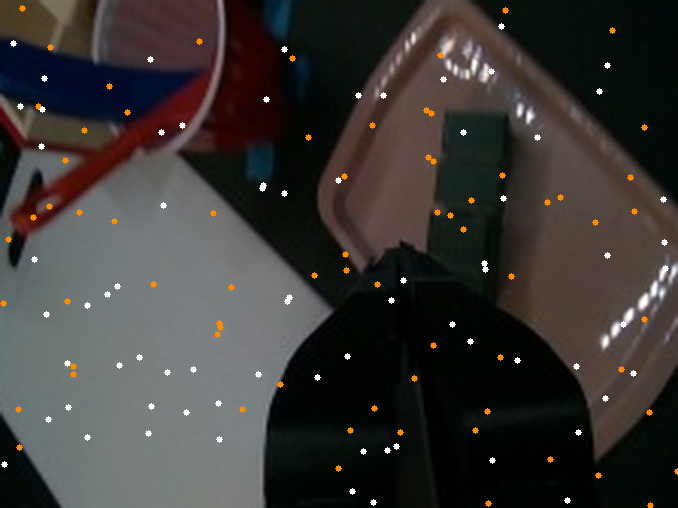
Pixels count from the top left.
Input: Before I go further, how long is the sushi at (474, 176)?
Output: 3.6 centimetres.
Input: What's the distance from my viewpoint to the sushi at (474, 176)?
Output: 25.6 centimetres.
